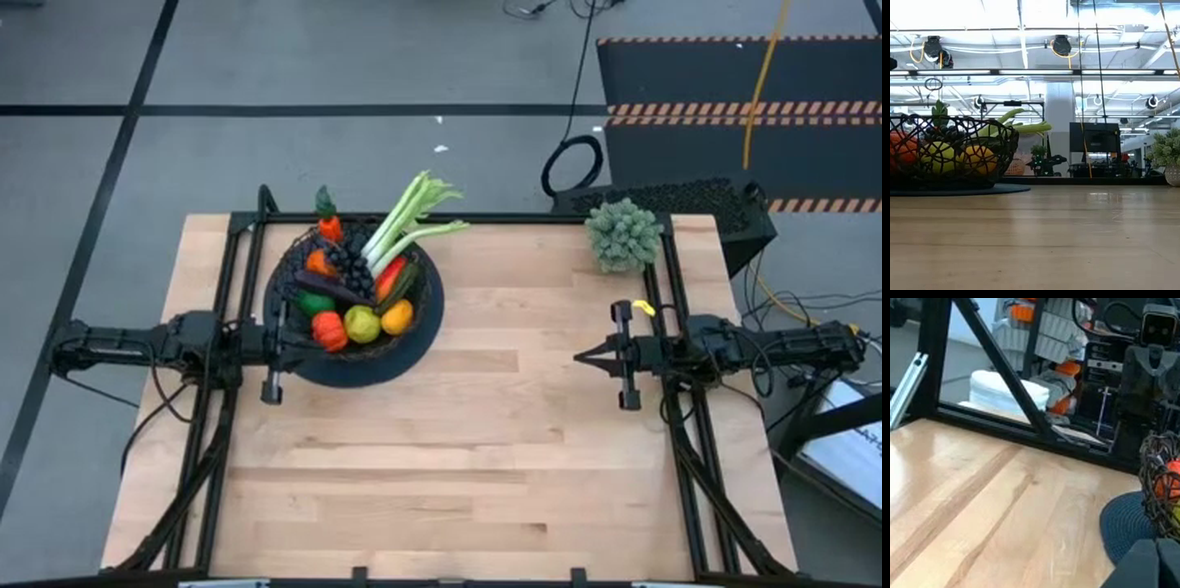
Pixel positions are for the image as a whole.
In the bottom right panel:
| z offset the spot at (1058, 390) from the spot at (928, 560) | 248.4 centimeters |
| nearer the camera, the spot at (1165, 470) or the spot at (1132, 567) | the spot at (1132, 567) |
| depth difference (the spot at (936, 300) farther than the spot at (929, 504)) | 23.2 centimeters |
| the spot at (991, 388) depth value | 238.0 centimeters |
